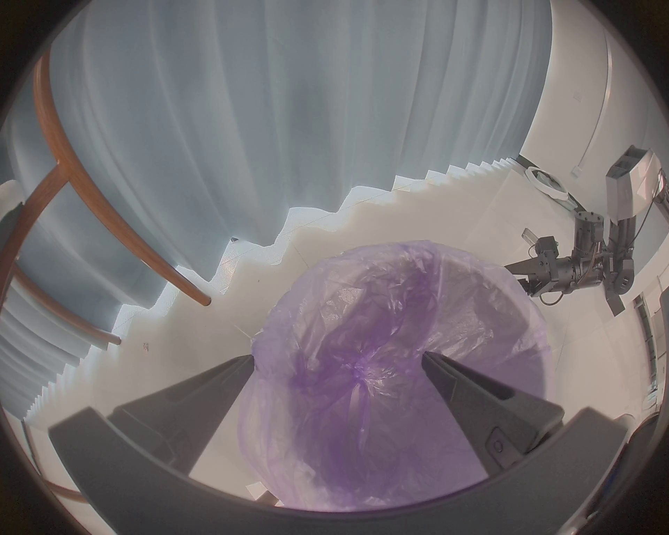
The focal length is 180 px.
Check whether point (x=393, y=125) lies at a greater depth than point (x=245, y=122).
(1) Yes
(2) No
1

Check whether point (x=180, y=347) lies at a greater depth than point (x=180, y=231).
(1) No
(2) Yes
2

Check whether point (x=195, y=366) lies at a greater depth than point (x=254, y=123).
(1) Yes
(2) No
1

